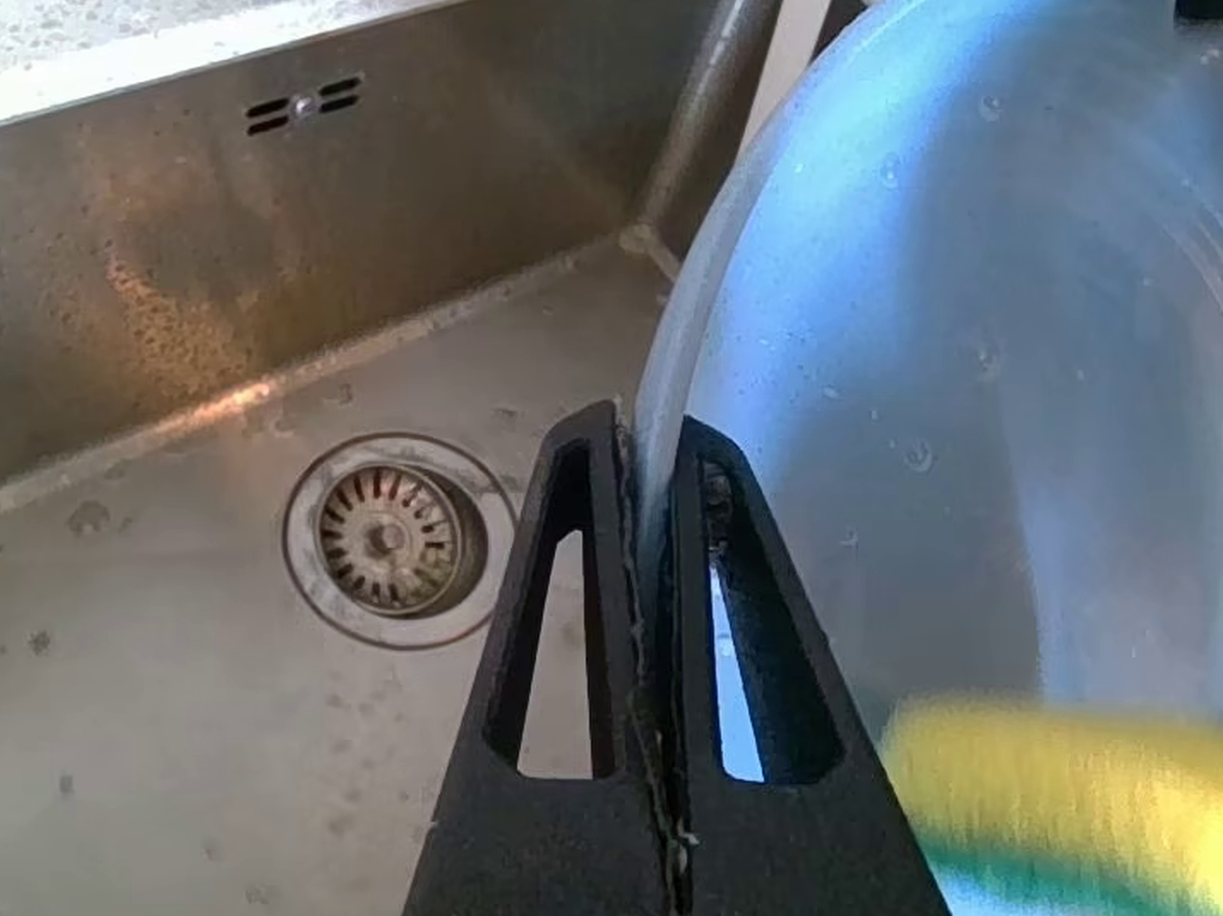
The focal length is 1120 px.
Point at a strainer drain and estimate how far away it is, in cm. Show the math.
Pixel: (398, 507)
Endpoints: (366, 639), (423, 439)
Size in the image = √((423 − 366)² + (639 − 439)²) = 208 px
Real size ≈ 10.5 cm
Distance from the camera = focal length × real size ÷ size in the image = 1120 × 10.5 ÷ 208 = 56.5 cm
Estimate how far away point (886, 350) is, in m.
0.217
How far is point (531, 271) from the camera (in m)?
0.602
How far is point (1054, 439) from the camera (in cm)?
24.5
